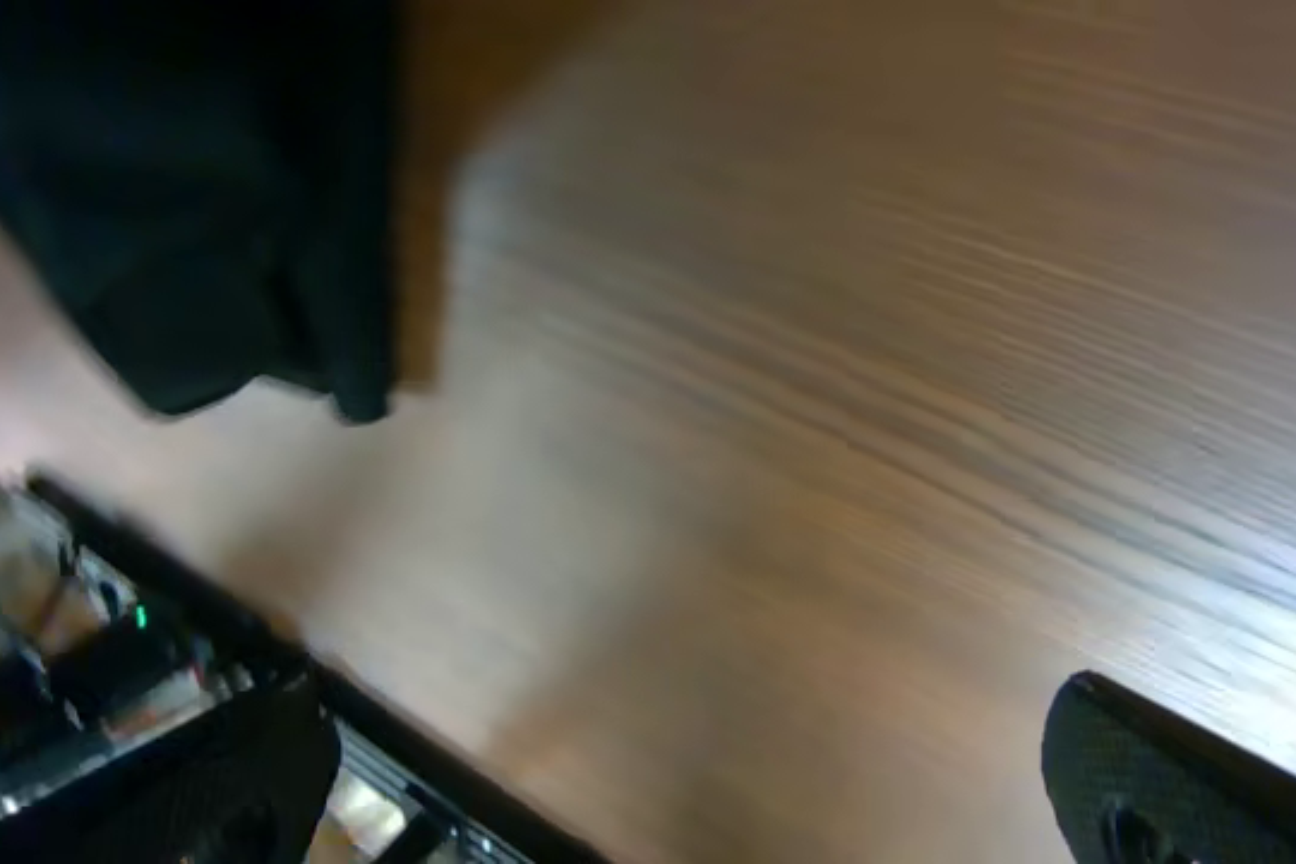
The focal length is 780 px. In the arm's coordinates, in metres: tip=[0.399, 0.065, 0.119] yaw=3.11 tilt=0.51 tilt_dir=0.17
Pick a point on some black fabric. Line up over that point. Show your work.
Black fabric: at (162, 128)
Where the gripper would land: (939, 342)
Gap right in the picture ~ -0.196 m
Gap up in the picture ~ 0.044 m
Picture right, in the arm's axes = (cos(yaw), sin(yaw)) = (cos(3.11), sin(3.11)) = (-1.000, 0.032)
Picture up, in the arm's axes = (-sin(yaw), cos(yaw)) = (-0.032, -1.000)
Move = gap right * picture right + gap up * picture up = -0.196 * (-1.000, 0.032) + 0.044 * (-0.032, -1.000) = (0.195, -0.050) m
Goal = tip + move = (0.399, 0.065) + (0.195, -0.050) = (0.594, 0.015) m
Length of the move = sqrt(0.195**2 + (-0.050)**2) = 0.201 m
Lined up already (within 0.02 m)? 0.201 >= 0.02, so no
